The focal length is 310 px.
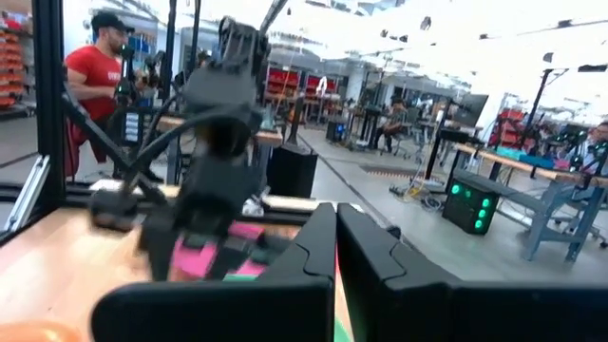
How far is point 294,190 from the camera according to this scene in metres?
2.664

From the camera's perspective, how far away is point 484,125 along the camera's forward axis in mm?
3383

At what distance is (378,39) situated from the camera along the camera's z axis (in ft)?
15.246

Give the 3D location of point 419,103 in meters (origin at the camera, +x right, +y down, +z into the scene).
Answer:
(1.852, -1.045, 4.837)

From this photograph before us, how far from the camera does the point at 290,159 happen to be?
2.666 m

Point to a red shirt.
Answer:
(96, 70)

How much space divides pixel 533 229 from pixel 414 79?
2.828 meters

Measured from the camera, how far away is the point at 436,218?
3284 millimetres

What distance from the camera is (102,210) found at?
24.2cm

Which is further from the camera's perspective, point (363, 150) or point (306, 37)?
point (363, 150)

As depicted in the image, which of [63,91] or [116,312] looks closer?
[116,312]

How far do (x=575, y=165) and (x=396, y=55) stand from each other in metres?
2.787

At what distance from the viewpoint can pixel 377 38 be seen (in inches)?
182.86

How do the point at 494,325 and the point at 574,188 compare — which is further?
the point at 574,188

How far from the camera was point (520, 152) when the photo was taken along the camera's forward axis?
3.040m

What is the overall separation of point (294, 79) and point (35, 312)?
4720mm

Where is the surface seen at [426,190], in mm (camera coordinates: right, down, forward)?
(1481, 256, 3662)

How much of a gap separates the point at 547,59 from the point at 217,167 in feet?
16.651
